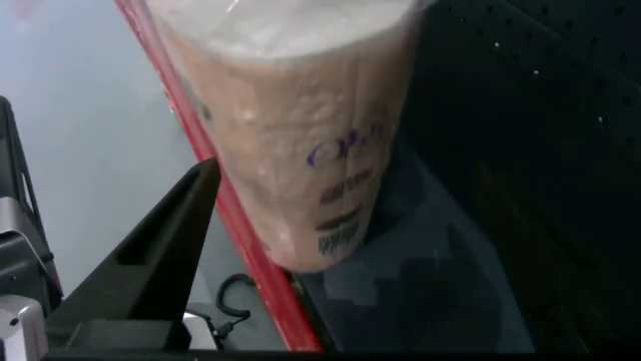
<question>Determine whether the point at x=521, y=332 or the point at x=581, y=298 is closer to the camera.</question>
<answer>I'd say the point at x=581, y=298.</answer>
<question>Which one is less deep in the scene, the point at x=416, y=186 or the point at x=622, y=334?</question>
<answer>The point at x=622, y=334, I think.</answer>
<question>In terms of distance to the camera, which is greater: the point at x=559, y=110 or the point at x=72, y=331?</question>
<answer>The point at x=559, y=110.</answer>
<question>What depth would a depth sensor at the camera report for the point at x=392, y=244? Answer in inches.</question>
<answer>Close to 9.4 in.</answer>
